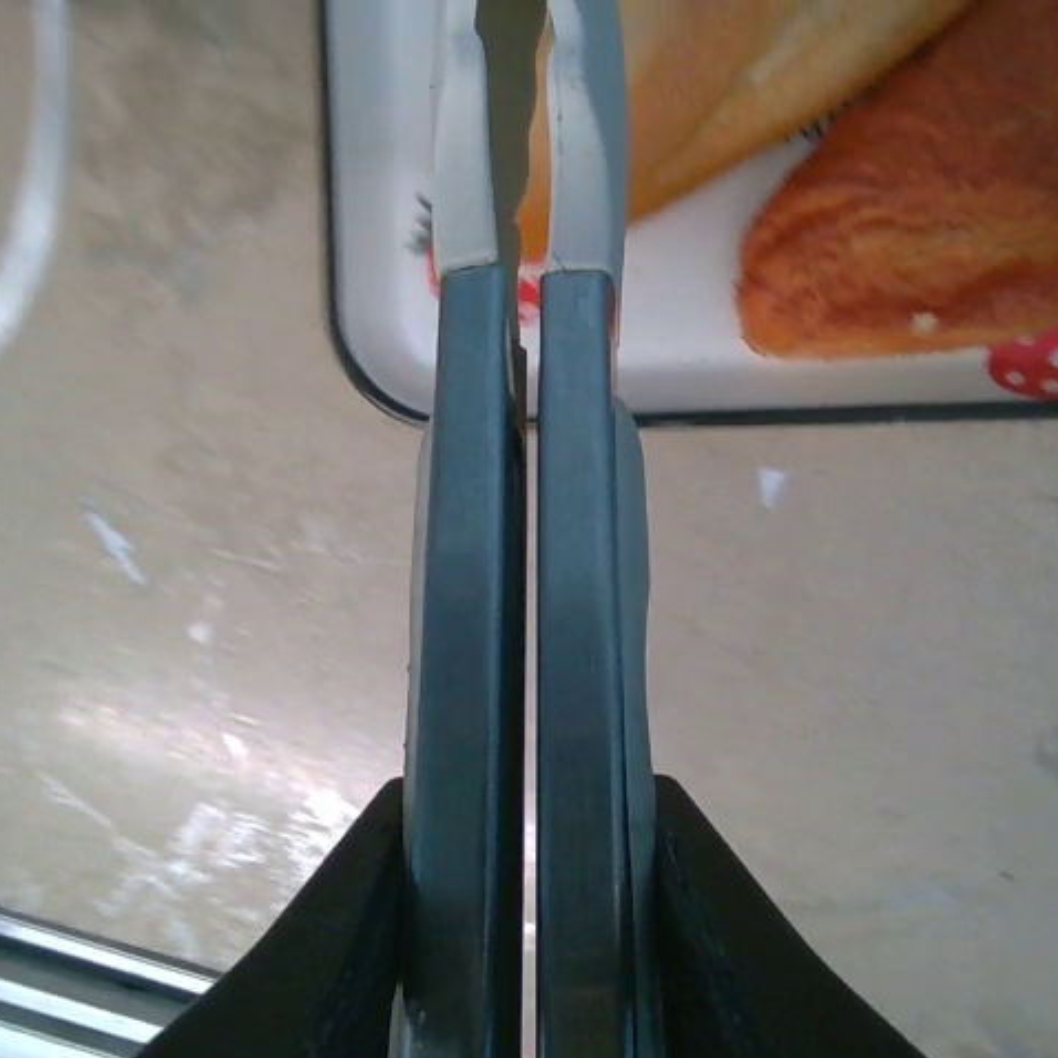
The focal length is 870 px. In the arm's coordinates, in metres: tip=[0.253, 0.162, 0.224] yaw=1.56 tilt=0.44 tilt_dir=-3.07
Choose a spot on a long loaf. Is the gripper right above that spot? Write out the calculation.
Long loaf: pixel (762, 91)
Where the gripper would land: (531, 821)
Error right in the picture ≈ 0.063 m
Error up in the picture ≈ 0.153 m
Picture right, in the arm's axes = (cos(yaw), sin(yaw)) = (cos(1.56), sin(1.56)) = (0.011, 1.000)
Picture up, in the arm's axes = (-sin(yaw), cos(yaw)) = (-1.000, 0.011)
Move = error right * picture right + error up * picture up = 0.063 * (0.011, 1.000) + 0.153 * (-1.000, 0.011) = (-0.152, 0.065) m
Goal = tip + move = (0.253, 0.162) + (-0.152, 0.065) = (0.101, 0.227) m
Distance to move = sqrt((-0.152)^2 + 0.065^2) = 0.165 m
Lined up (within 0.02 m)? 0.165 >= 0.02, so no
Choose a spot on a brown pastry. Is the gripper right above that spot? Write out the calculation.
Brown pastry: pixel (939, 200)
Where the gripper would land: (531, 821)
Error right in the picture ≈ 0.114 m
Error up in the picture ≈ 0.119 m
Picture right, in the arm's axes = (cos(yaw), sin(yaw)) = (cos(1.56), sin(1.56)) = (0.011, 1.000)
Picture up, in the arm's axes = (-sin(yaw), cos(yaw)) = (-1.000, 0.011)
Move = error right * picture right + error up * picture up = 0.114 * (0.011, 1.000) + 0.119 * (-1.000, 0.011) = (-0.118, 0.115) m
Goal = tip + move = (0.253, 0.162) + (-0.118, 0.115) = (0.135, 0.277) m
Distance to move = sqrt((-0.118)^2 + 0.115^2) = 0.165 m
Lined up (within 0.02 m)? 0.165 >= 0.02, so no
